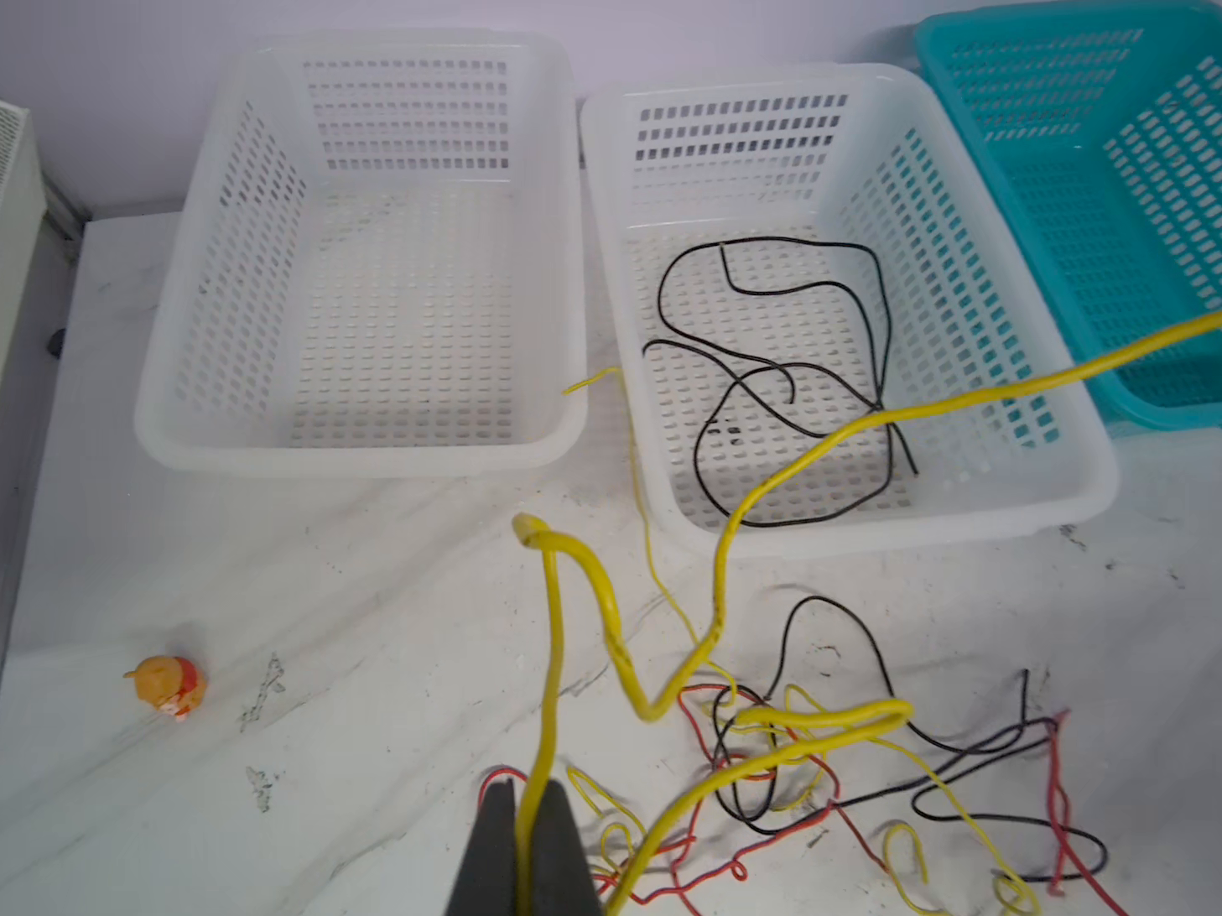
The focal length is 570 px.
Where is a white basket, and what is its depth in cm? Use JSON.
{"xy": [370, 337], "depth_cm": 46.1}
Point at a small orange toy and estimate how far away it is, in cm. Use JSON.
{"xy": [169, 683], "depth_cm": 34.1}
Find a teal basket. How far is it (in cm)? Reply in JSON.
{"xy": [1164, 169], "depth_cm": 48.3}
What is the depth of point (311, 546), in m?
0.409
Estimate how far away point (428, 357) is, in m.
0.455
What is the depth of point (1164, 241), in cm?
48.4
